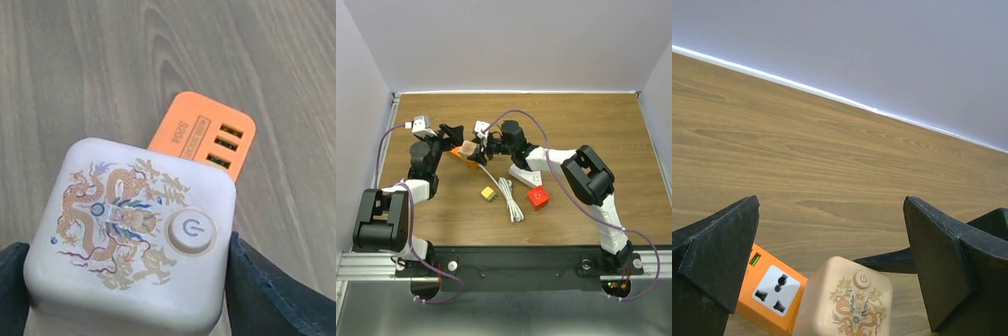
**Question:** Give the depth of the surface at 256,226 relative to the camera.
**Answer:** 26.4 centimeters

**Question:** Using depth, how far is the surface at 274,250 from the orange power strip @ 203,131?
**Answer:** 7.7 centimeters

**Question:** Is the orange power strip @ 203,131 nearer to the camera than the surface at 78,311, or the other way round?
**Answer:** The surface at 78,311

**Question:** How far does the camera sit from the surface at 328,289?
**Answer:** 25.2 centimeters

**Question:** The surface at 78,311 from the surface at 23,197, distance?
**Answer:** 13.5 centimeters

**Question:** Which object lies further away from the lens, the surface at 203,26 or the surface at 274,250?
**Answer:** The surface at 203,26

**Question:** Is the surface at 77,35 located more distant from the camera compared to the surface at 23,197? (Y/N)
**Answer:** Y

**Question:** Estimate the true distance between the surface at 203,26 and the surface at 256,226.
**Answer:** 15.7 centimeters

